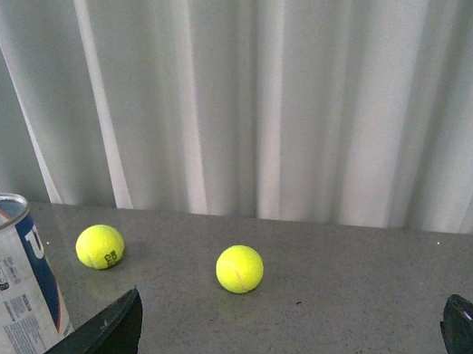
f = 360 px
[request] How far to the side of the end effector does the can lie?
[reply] left 8 inches
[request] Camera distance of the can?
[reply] 12 inches
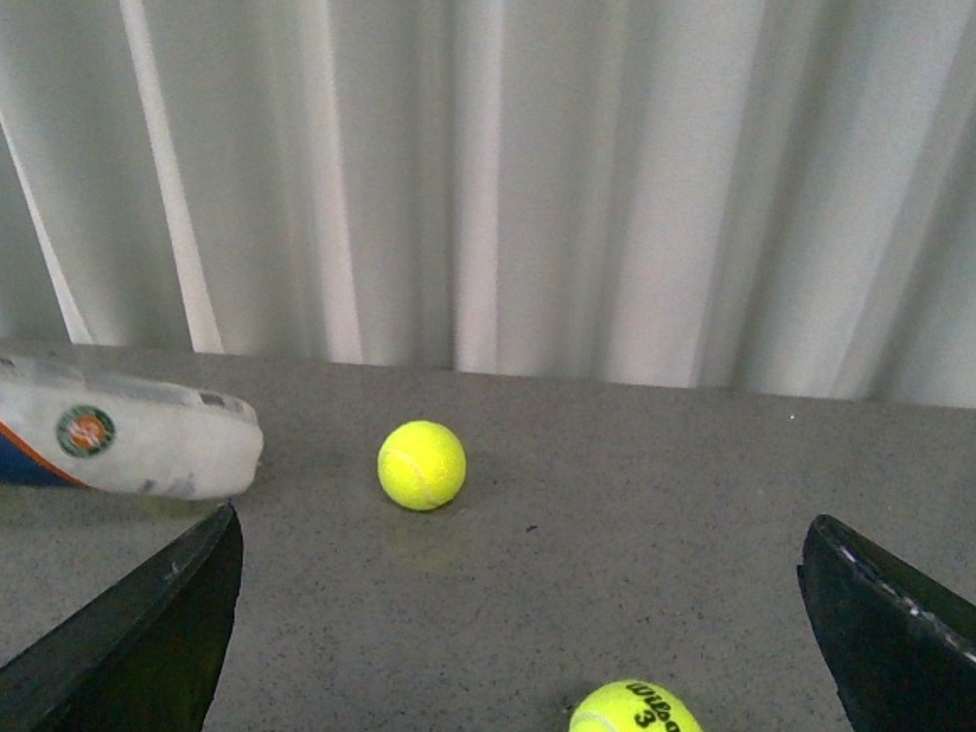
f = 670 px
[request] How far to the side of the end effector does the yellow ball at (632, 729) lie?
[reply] right 3 inches
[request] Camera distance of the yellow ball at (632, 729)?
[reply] 12 inches
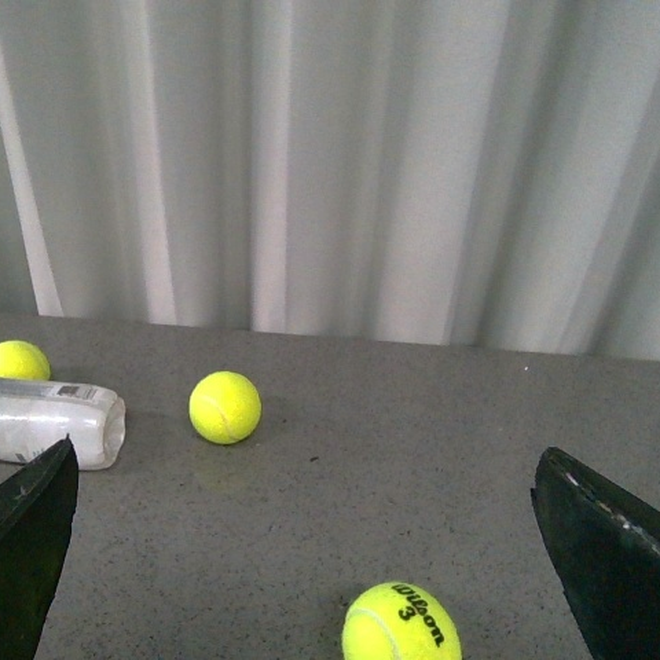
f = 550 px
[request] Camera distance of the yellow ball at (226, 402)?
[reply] 20 inches
